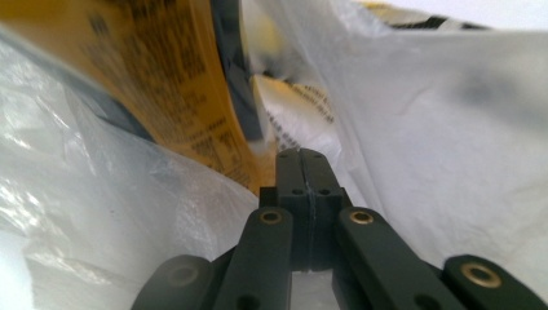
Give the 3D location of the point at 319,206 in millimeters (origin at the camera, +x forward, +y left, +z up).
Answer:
(77, -13, -14)

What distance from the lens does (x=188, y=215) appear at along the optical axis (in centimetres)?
9.3

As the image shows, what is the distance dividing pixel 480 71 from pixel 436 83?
19 mm

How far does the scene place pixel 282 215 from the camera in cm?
7.0

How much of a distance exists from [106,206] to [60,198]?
1.6 cm

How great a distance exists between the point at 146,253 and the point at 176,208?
18 mm

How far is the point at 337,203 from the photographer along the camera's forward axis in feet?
0.257

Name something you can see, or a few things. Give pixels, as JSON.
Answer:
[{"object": "orange bottle label", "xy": [175, 83]}]

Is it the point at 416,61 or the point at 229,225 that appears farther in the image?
the point at 416,61

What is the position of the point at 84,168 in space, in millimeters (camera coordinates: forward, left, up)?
(96, 65, -5)

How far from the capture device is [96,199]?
0.095m

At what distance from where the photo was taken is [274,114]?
9.0 cm

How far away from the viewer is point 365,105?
0.380ft

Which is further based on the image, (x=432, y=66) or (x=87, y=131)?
(x=432, y=66)

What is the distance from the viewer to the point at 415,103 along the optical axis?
0.119 meters

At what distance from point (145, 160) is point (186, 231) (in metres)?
0.027

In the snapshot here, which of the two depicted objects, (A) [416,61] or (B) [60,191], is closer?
(B) [60,191]

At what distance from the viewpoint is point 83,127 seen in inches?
3.72
